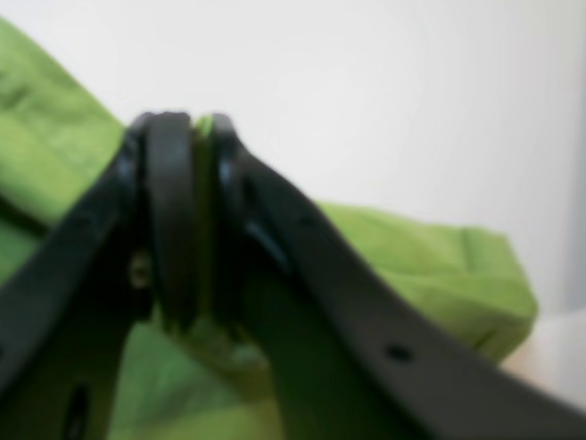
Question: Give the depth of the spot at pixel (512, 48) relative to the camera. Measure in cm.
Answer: 23.7

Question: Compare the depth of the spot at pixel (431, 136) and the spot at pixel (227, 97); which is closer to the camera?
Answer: spot at pixel (227, 97)

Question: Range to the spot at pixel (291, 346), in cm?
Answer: 8.2

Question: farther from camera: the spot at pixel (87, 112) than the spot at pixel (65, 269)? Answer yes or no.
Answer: yes

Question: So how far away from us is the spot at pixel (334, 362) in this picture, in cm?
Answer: 6.6

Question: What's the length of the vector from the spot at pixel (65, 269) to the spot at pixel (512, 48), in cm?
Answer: 22.9

